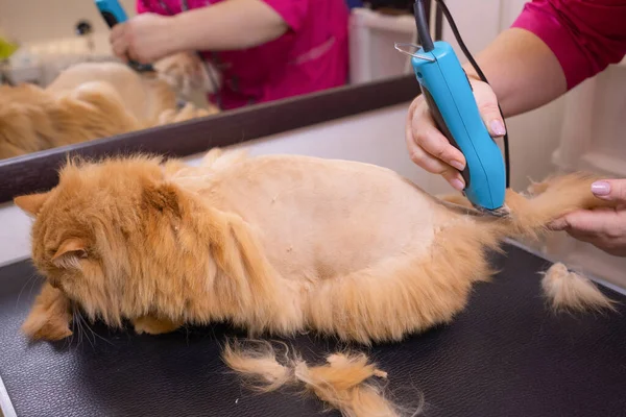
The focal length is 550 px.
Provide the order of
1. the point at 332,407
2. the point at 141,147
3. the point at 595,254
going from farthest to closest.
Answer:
the point at 595,254
the point at 141,147
the point at 332,407

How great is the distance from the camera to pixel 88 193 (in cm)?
62

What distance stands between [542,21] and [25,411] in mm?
847

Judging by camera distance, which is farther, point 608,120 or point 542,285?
point 608,120

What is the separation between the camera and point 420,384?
23.0 inches

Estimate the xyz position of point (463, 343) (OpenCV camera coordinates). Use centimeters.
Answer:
(17, 16, 64)

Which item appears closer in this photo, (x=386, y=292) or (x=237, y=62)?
(x=386, y=292)

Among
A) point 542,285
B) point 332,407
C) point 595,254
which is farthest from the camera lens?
point 595,254

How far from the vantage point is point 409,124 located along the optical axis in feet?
2.28

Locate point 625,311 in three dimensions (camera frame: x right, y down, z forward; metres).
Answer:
(0.39, 0.13, 0.69)

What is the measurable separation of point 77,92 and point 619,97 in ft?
3.11

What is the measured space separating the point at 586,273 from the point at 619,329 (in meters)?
0.15

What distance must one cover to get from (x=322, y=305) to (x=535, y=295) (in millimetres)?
303

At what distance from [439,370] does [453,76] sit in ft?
1.03

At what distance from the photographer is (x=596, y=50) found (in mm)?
830

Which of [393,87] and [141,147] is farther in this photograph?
[393,87]

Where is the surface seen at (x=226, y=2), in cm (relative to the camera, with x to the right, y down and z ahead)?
(-16, -38, 101)

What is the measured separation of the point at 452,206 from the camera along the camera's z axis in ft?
2.19

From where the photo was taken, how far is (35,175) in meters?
0.83

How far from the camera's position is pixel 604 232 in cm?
66

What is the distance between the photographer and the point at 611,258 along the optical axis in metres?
1.02

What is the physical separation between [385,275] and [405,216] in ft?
0.23

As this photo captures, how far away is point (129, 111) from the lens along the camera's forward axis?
0.96 metres
